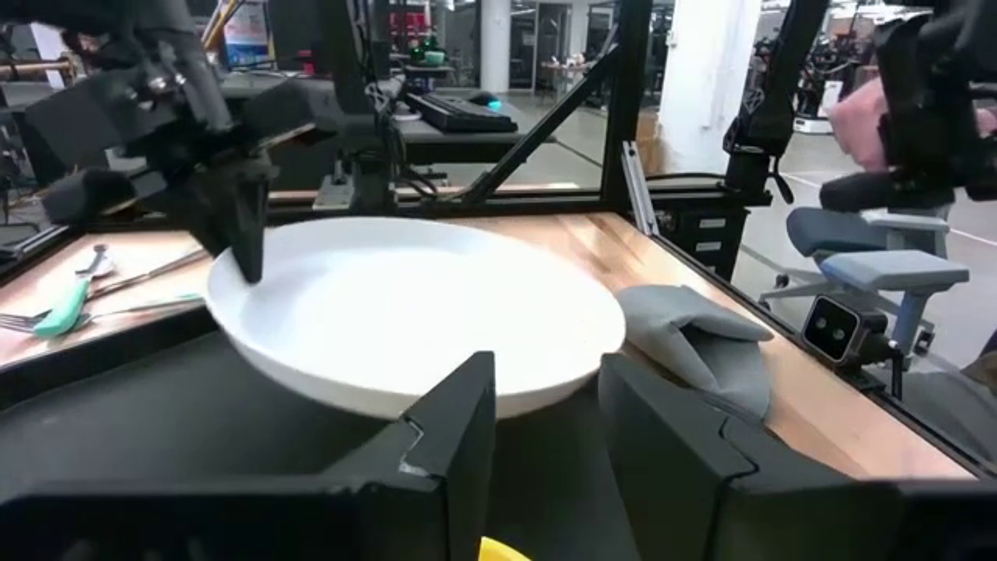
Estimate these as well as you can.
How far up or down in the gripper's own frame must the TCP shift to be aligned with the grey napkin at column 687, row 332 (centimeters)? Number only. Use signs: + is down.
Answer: +12.0
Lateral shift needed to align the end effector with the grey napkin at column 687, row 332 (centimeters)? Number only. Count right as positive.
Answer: +13.8
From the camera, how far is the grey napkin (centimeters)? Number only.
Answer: 40.8
